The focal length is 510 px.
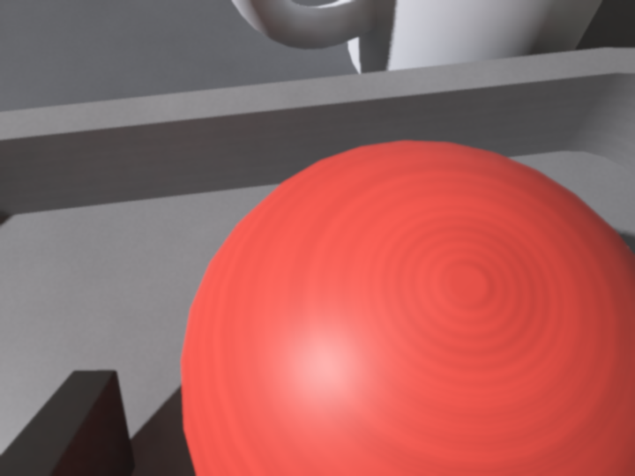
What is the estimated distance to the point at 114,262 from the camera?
0.398 feet

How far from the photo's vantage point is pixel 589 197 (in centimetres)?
12.8

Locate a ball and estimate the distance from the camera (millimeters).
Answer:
(414, 325), 45 millimeters

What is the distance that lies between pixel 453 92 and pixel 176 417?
0.294ft

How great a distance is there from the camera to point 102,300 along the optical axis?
4.60 inches

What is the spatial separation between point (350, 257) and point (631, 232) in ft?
0.341

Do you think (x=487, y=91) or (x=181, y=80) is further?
(x=181, y=80)

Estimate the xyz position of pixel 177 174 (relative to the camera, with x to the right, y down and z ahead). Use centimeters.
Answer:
(-3.3, -1.5, 12.2)

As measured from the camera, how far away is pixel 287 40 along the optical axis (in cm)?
12.1

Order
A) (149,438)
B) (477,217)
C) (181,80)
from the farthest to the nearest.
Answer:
(181,80) > (149,438) > (477,217)

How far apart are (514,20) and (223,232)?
82 millimetres

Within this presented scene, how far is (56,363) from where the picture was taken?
110 mm

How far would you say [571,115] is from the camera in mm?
121

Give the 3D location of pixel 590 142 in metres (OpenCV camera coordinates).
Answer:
(0.070, -0.025, 0.131)

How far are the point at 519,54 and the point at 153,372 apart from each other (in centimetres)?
11.2

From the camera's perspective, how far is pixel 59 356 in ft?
0.364

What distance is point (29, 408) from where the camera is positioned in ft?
0.348

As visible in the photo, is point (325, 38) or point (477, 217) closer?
point (477, 217)
